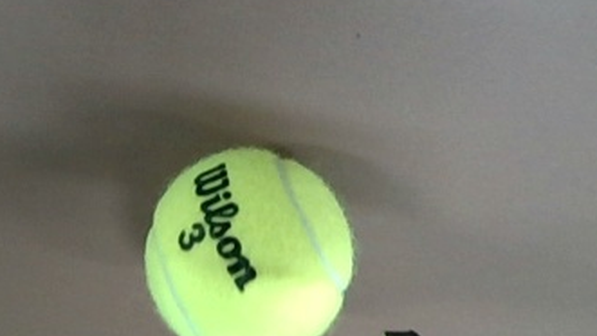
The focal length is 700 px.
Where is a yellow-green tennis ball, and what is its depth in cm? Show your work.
Pixel: (249, 237)
Endpoints: (152, 224), (345, 289)
Apparent size = √((345 - 152)² + (289 - 224)²) = 204 px
Physical size ≈ 6.3 cm
Distance = focal length × physical size / apparent size = 700 × 6.3 / 204 = 21.6 cm
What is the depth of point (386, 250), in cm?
26.3
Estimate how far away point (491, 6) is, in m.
0.226
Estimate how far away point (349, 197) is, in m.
0.256
